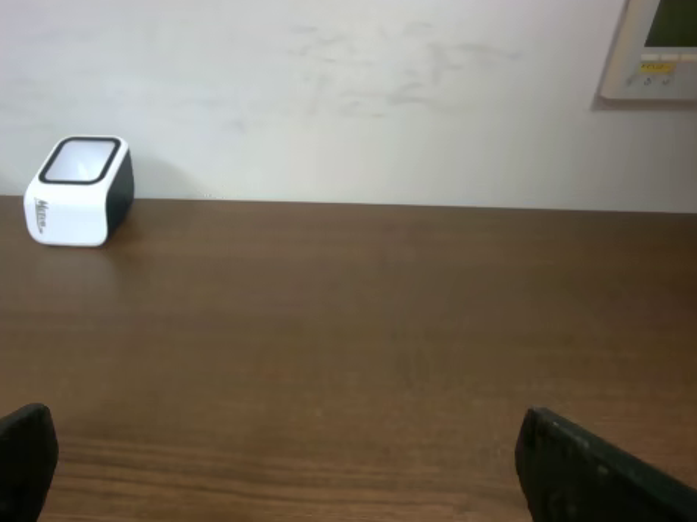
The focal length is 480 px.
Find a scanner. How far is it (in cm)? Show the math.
Location: (80, 191)
Opposite edges: (25, 191), (134, 191)
Span in the image = 134 - 25 = 109 px
True span ≈ 12.0 cm
Depth = focal length · true span / span in the image = 480 · 12.0 / 109 = 52.8 cm
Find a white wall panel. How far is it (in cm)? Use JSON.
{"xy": [685, 44], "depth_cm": 51.1}
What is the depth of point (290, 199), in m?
0.638
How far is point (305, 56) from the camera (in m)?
0.549
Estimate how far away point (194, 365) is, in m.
0.360
